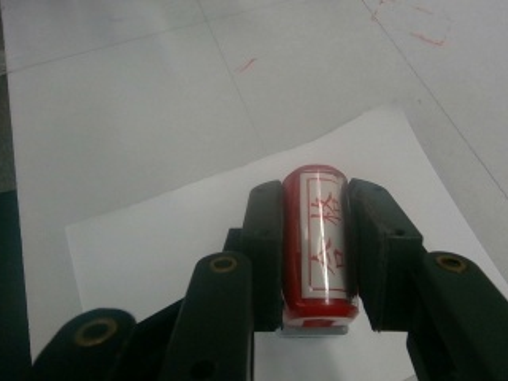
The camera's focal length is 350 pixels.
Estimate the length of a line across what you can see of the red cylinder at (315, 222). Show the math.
True size ≈ 4.6 cm
Edge pixels: (313, 165), (321, 327)
Size in the image = √((321 − 313)² + (327 − 165)²) = 162 px
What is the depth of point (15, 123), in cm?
16.2
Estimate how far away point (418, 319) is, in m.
0.073
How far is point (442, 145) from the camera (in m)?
0.164
